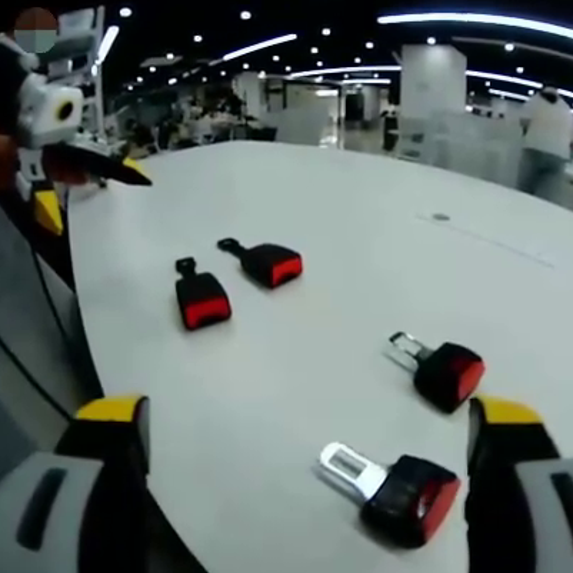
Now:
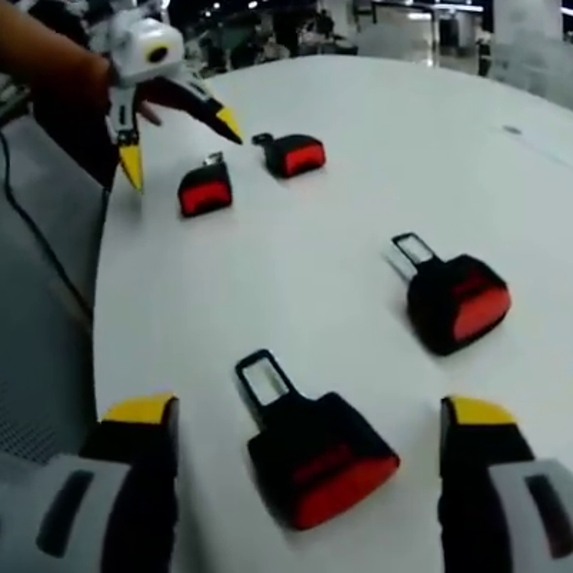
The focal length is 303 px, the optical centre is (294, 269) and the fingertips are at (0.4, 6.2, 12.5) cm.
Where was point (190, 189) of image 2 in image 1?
[191, 304]
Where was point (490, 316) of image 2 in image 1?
[475, 381]
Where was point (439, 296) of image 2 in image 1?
[441, 374]
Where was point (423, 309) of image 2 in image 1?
[430, 385]
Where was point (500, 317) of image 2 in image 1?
[480, 379]
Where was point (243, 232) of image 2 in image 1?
[252, 344]
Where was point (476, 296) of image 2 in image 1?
[467, 369]
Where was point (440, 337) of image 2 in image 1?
[449, 401]
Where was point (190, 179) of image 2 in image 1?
[186, 292]
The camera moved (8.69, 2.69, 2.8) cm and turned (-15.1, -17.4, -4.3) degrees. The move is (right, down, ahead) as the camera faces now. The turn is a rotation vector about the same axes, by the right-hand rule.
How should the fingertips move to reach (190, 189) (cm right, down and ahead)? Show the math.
Same point in image 1: (191, 304)
Lens distortion: small
With the camera's turn undone = (191, 304) rotated by (15.1, 17.4, 4.3) degrees = (288, 219)
Shift in x = 288 - 190 = 98 px
Pixels from centre = 288 - 294 = -6 px
Depth = (focal length × move right - pixels from centre × move ahead) / shift = (303 × 8.69 - (-6) × 2.8) / 98 = (2633.07 - (-16.8)) / 98 = 2649.87 / 98 = 27.0 cm
Right of the camera ≈ -9.9 cm
Down from the camera ≈ -7.6 cm
Offset = (right, down, depth) - fingertips = (-9.9, -7.6, 27.0) - (0.4, 6.2, 12.5) = (-10.3, -13.8, 14.5) cm
Between the fingers? no
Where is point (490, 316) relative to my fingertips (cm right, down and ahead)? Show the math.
Same point in image 1: (475, 381)
Lens distortion: too large to triangulate
Depth by eye ≈ 13.2 cm
Right of the camera ≈ 10.2 cm
Down from the camera ≈ 2.5 cm
Offset = (right, down, depth) - fingertips = (10.2, 2.5, 13.2) - (0.4, 6.2, 12.5) = (9.8, -3.7, 0.7) cm
Between the fingers? no
